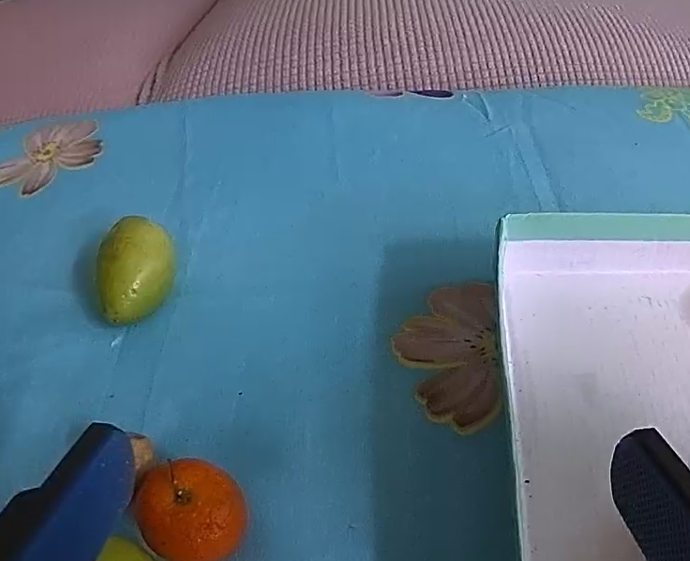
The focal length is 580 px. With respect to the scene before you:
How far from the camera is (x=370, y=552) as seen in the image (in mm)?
164

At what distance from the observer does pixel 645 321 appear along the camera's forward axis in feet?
0.69

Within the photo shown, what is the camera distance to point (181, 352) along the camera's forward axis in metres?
0.23

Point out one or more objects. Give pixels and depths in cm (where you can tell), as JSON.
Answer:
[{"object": "tray", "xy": [511, 350]}, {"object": "oranges", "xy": [190, 514], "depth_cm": 15.4}]

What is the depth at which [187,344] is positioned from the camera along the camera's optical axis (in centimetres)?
22.9

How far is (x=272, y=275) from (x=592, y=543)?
168 mm

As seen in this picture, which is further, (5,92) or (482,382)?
(5,92)

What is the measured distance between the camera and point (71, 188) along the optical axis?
31.2 centimetres

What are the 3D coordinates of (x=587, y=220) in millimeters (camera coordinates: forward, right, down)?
(216, 97, -23)

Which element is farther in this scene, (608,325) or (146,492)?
(608,325)

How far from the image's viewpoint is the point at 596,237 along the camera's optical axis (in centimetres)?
21.9

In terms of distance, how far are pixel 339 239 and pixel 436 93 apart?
0.15m

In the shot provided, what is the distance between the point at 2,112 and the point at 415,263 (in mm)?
411

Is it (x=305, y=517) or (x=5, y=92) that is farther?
(x=5, y=92)

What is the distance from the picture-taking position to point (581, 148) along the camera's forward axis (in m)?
0.30

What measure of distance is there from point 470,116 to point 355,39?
150 mm

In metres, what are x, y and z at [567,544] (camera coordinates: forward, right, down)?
(0.155, 0.068, 0.082)

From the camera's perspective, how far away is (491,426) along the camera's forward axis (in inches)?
7.54
